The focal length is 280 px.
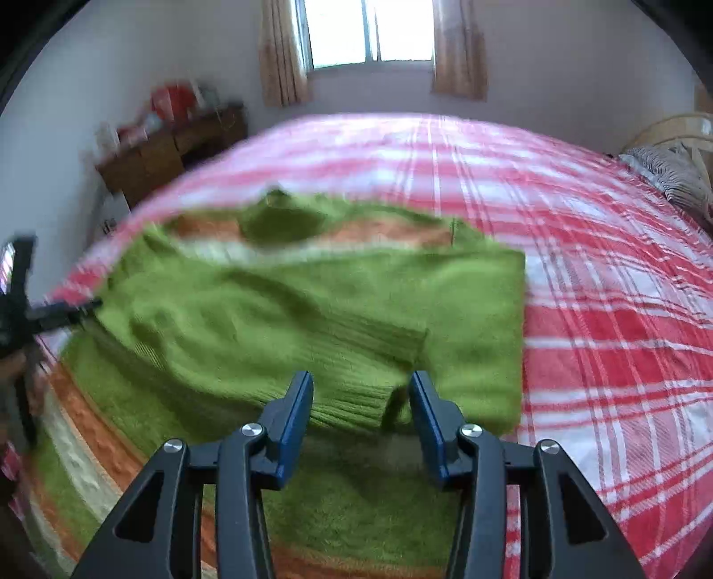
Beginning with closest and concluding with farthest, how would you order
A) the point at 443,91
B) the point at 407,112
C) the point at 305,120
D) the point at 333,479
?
the point at 333,479
the point at 305,120
the point at 443,91
the point at 407,112

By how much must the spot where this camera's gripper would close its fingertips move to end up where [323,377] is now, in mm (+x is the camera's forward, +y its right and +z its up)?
(1, -18, 2)

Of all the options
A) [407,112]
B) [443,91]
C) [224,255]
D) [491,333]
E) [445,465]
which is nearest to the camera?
[445,465]

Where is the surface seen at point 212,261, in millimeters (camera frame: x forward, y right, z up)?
(237, -142, 44)

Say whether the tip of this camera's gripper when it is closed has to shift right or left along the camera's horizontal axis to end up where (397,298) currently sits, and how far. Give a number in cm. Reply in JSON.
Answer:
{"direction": "right", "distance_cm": 2.4}

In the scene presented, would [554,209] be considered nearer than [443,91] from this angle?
Yes

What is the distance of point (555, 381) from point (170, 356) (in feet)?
0.780

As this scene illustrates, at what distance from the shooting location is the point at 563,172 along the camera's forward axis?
1.332 feet

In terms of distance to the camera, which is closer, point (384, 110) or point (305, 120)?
point (305, 120)

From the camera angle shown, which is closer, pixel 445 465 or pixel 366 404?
pixel 445 465

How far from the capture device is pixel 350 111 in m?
1.641

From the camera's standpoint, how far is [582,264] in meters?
0.196

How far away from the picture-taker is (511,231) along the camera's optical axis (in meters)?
0.240

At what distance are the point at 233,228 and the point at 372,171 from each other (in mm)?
220

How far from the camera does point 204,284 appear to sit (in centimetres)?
20.0

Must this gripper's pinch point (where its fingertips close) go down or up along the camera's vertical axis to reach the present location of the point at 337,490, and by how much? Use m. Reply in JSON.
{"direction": "down", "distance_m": 0.042}

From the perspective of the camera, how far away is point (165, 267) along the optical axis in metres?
0.233

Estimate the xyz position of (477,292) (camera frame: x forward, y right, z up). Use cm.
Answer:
(16.1, 7.5, 0.9)

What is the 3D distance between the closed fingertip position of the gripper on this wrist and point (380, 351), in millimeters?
18

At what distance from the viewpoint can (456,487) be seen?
6.1 centimetres

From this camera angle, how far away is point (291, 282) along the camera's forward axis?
185 mm

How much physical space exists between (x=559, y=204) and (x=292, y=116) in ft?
6.959

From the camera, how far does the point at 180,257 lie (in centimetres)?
24.8

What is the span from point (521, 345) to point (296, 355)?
0.124 metres

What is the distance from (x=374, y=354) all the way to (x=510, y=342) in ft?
0.241

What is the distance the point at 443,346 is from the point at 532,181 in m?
0.393

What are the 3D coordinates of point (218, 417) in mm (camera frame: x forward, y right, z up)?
(125, -76, -60)
